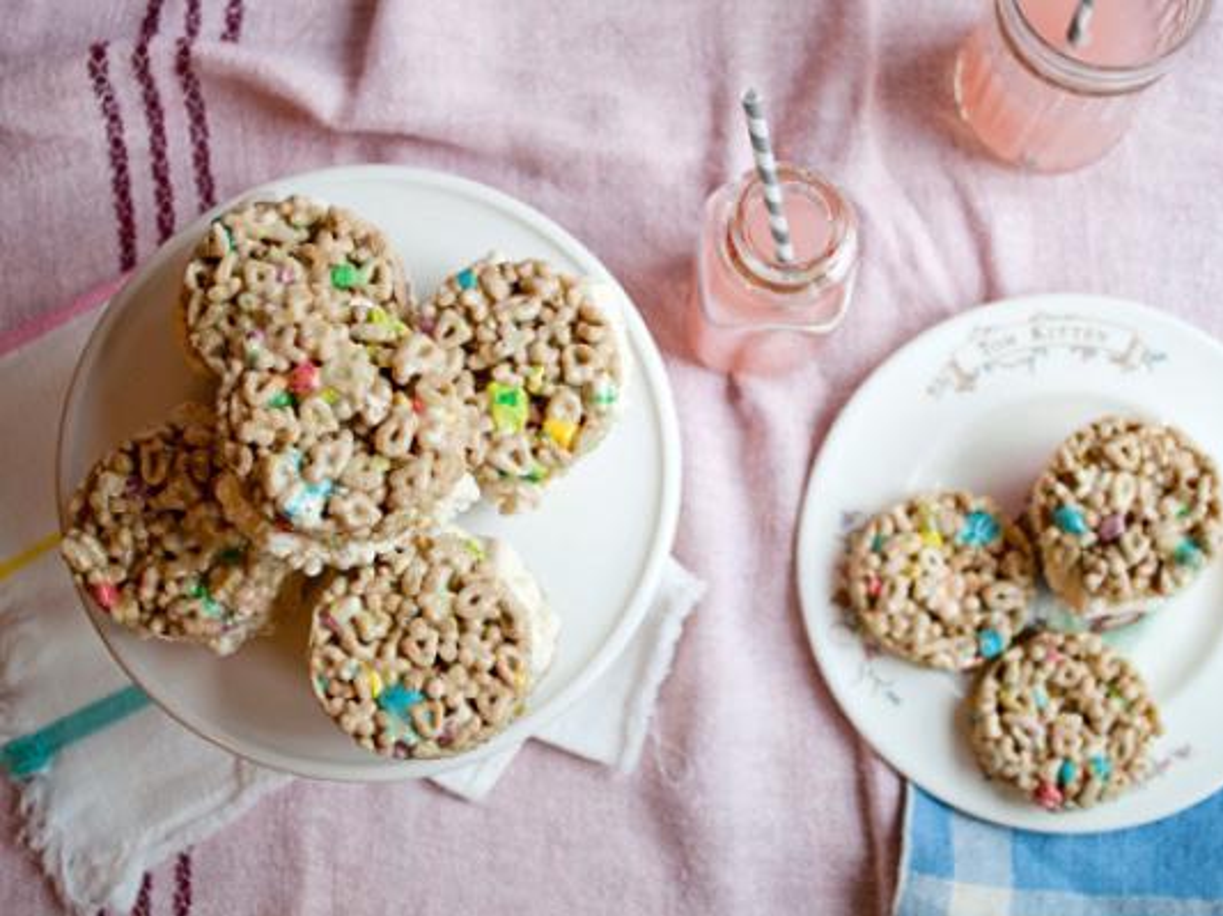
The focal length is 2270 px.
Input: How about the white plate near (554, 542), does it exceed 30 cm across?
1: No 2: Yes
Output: 1: No
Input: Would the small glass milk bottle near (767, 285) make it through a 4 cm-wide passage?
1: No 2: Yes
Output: 1: No
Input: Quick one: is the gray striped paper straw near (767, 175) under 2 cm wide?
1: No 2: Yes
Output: 2: Yes
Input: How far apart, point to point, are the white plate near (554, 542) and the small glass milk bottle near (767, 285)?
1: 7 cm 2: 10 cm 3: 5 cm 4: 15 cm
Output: 4: 15 cm
